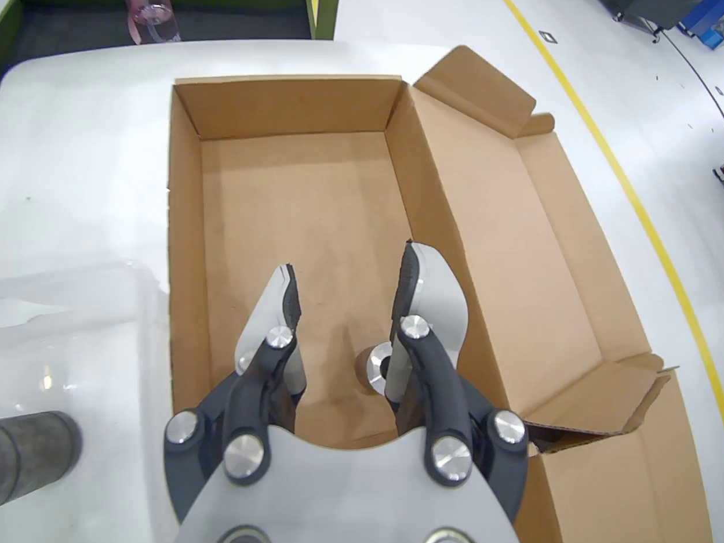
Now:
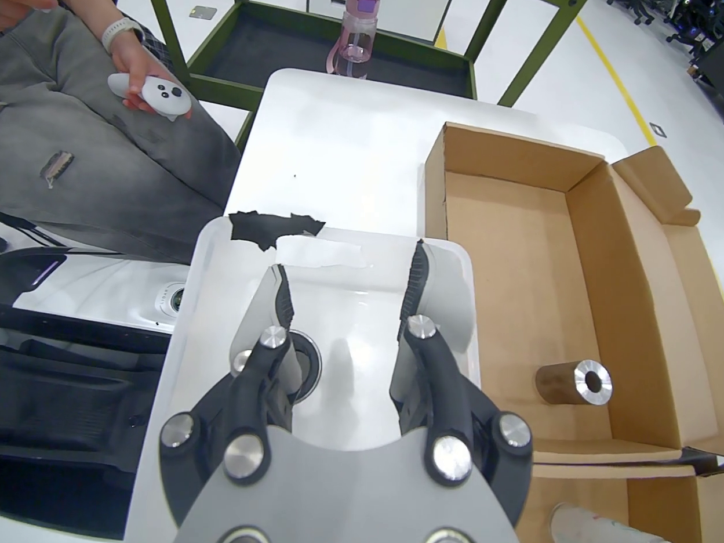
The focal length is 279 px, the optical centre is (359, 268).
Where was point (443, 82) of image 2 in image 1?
[280, 26]
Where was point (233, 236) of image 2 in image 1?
out of view
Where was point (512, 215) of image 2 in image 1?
[316, 175]
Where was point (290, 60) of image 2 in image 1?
[89, 41]
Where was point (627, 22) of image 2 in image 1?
out of view
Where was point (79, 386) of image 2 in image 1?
out of view
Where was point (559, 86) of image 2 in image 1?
[444, 9]
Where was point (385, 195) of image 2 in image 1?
[146, 189]
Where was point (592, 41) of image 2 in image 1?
out of view
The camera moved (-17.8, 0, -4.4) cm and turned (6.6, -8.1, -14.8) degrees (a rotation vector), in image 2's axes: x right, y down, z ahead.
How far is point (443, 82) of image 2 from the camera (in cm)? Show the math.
Same point in image 1: (280, 26)
Lens distortion: too large to triangulate
Estimated depth: about 72.8 cm
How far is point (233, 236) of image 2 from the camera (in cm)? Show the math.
Same point in image 1: out of view, so can't triangulate
Estimated depth: about 21.3 cm
